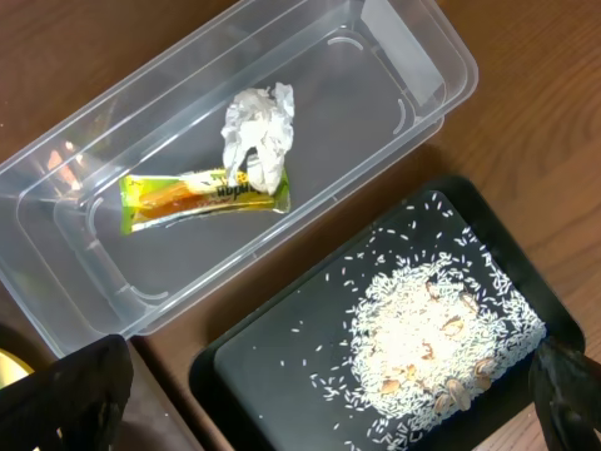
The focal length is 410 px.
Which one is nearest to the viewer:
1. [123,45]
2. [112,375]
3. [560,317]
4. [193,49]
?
[112,375]

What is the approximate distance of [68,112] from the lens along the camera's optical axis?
365 mm

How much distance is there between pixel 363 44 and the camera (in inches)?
13.80

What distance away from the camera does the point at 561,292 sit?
0.343 metres

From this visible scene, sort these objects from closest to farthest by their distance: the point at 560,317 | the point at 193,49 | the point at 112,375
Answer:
the point at 112,375
the point at 193,49
the point at 560,317

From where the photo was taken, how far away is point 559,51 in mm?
349

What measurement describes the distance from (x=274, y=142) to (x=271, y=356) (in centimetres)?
18.0

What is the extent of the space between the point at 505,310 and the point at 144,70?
1.093ft

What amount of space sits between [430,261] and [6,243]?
30.7cm

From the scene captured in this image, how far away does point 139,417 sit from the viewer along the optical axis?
1.155 ft

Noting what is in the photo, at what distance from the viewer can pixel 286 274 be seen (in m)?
0.353

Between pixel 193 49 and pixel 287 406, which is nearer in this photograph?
pixel 193 49

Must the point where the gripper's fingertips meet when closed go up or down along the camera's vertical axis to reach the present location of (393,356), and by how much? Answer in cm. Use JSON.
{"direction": "down", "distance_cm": 7.8}

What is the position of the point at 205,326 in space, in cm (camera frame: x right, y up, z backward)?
(-8.0, -8.6, -35.4)

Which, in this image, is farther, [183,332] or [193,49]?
[183,332]

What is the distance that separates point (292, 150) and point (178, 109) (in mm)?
98

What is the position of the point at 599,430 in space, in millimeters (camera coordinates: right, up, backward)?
(54, -37, -69)

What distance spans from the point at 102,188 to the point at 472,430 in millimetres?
372

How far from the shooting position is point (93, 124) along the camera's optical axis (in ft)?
0.884

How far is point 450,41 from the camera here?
0.250m

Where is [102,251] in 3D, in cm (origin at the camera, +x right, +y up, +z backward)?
(-16.8, -2.2, -35.5)

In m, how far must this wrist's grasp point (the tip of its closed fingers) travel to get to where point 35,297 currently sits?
0.237

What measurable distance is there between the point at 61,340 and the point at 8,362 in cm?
12.7

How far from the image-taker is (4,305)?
0.360 m

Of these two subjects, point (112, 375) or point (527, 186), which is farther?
point (527, 186)

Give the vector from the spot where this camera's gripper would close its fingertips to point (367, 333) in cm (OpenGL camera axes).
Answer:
(5.2, -5.8, -25.1)

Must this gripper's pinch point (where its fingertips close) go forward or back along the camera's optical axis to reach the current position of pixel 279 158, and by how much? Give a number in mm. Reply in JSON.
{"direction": "forward", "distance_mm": 228}
